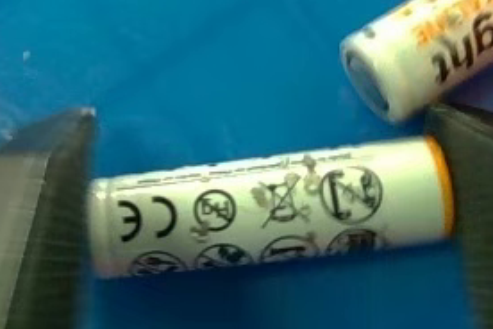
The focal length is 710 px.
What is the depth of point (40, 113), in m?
0.12
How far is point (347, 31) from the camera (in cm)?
11.6
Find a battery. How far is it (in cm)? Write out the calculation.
Pixel: (377, 194)
Endpoints: (263, 158), (276, 259)
Apparent size = √((276 - 263)² + (259 - 158)²) = 102 px
Actual size ≈ 1.4 cm
Depth = focal length · actual size / apparent size = 710 · 1.4 / 102 = 9.7 cm
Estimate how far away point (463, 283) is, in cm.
10.2
